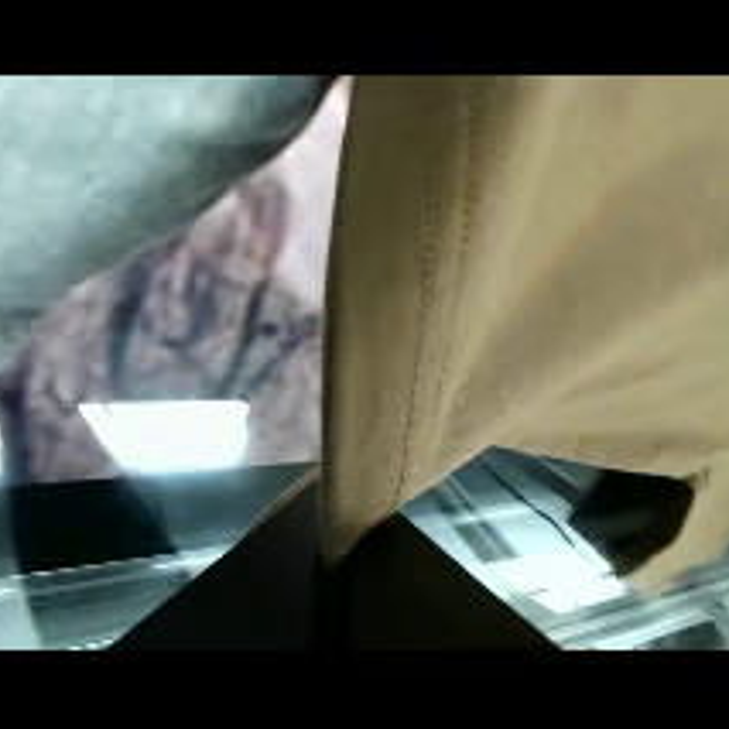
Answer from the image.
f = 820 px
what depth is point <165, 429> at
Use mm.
297
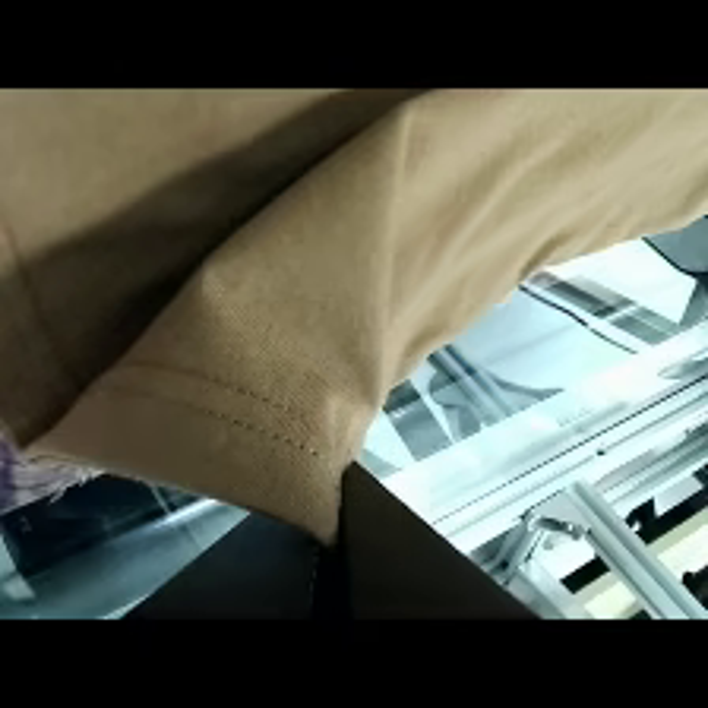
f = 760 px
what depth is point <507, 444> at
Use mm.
445
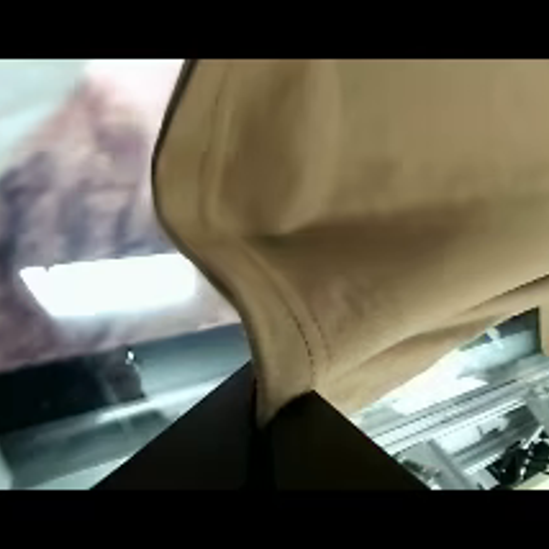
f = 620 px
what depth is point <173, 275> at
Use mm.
305
